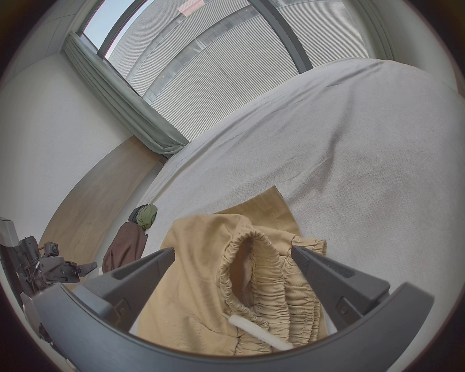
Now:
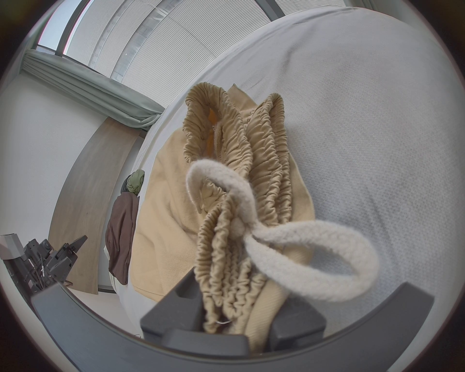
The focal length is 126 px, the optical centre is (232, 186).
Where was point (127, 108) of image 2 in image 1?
[153, 133]
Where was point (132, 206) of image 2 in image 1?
[138, 243]
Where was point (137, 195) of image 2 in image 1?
[145, 231]
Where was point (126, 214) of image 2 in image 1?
[130, 249]
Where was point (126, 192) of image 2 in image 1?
[134, 224]
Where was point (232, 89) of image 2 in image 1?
[271, 192]
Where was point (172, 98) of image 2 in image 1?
[196, 133]
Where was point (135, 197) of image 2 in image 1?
[142, 233]
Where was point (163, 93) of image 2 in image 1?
[190, 127]
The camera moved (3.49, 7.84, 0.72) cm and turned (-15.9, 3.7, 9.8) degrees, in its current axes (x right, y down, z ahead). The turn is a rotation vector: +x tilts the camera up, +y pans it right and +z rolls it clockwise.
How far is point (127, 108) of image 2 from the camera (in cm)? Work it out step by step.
Match in image 1: (153, 133)
Lens distortion: too large to triangulate
Estimated depth: about 82.8 cm
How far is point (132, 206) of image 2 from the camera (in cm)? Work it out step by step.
Match in image 1: (138, 243)
Lens distortion: too large to triangulate
Estimated depth: about 36.6 cm
